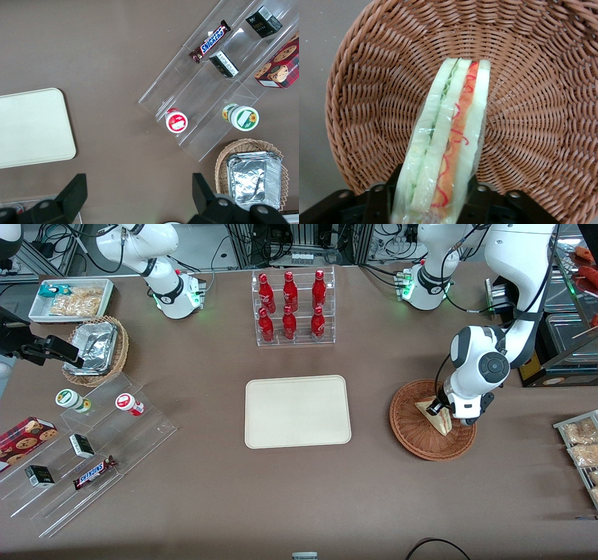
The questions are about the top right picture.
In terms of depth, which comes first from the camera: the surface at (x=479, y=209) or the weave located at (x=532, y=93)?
the surface at (x=479, y=209)

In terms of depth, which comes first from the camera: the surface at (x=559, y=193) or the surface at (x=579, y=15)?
the surface at (x=579, y=15)

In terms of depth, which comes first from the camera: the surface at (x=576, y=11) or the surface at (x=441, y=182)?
the surface at (x=441, y=182)

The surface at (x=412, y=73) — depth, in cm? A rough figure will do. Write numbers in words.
twenty centimetres

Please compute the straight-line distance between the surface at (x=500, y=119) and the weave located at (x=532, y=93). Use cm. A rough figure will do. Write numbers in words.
four centimetres

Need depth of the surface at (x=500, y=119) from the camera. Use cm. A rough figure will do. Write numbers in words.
twenty centimetres

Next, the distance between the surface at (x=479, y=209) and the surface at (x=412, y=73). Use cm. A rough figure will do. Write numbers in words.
sixteen centimetres

